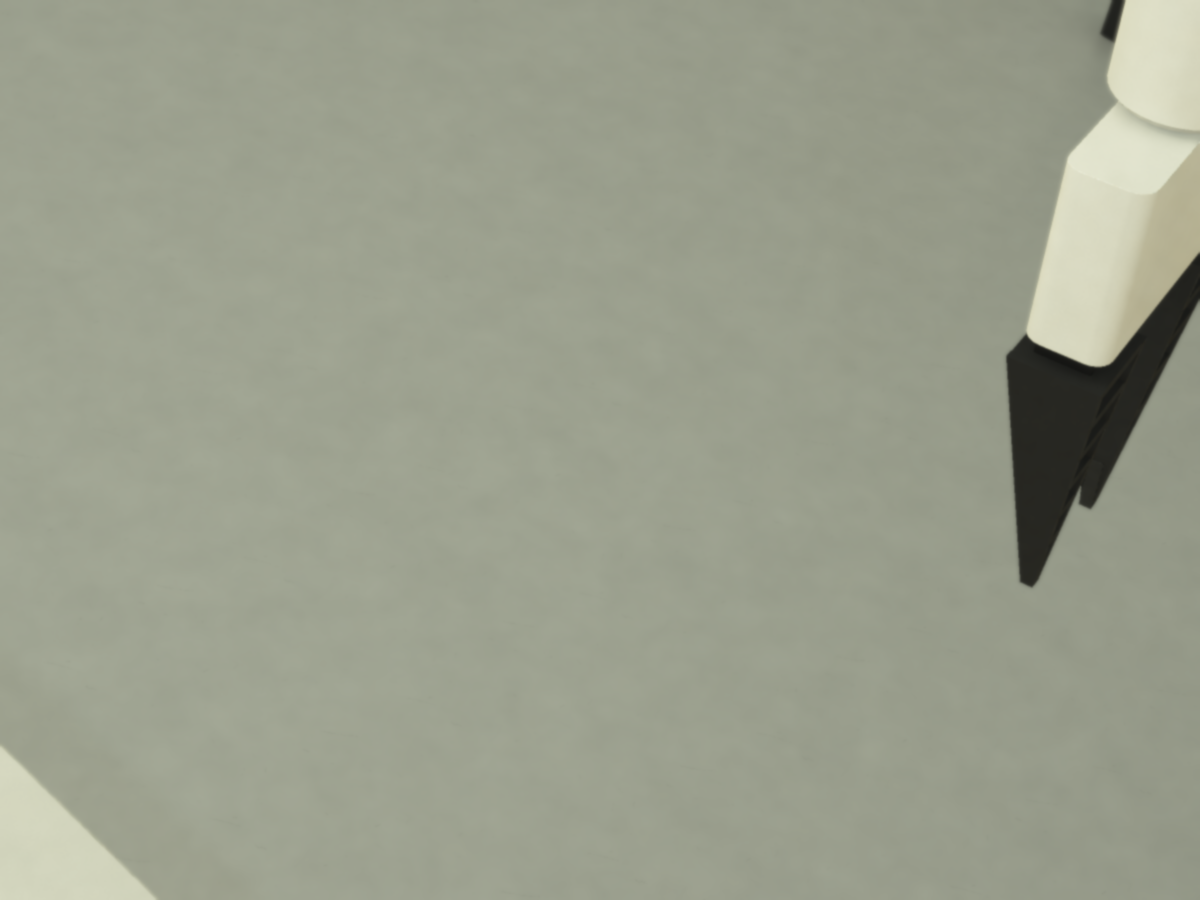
range to the point at (719, 830): 2.226 meters
the point at (1082, 223) camera depth: 0.640 meters
farther one between the point at (1169, 212) and the point at (710, 746): the point at (710, 746)
